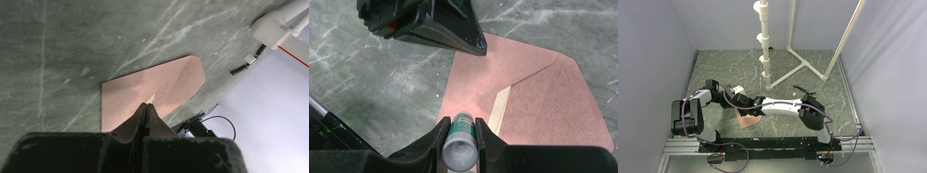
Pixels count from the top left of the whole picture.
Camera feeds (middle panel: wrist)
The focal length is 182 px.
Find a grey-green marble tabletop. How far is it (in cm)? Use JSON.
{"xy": [366, 82], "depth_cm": 23.5}
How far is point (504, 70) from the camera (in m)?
0.204
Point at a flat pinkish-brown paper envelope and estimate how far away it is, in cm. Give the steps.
Pixel: (541, 107)
Edge pixels: (449, 75), (602, 116)
Size in the image = √((602 − 449)² + (116 − 75)²) = 158 px
Real size ≈ 17.3 cm
Depth = focal length × real size / size in the image = 182 × 17.3 / 158 = 19.9 cm
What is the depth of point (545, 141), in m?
0.209
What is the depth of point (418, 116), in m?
0.230
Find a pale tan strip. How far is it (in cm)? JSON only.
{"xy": [499, 108], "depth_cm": 21.1}
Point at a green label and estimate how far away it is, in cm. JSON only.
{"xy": [461, 126], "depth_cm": 12.0}
